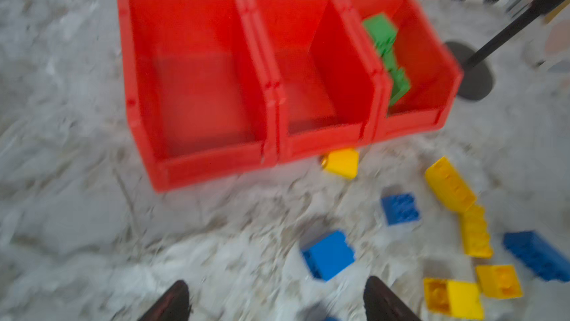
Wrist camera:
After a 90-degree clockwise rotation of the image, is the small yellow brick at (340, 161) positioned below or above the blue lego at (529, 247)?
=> above
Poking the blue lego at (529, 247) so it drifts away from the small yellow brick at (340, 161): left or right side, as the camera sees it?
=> left
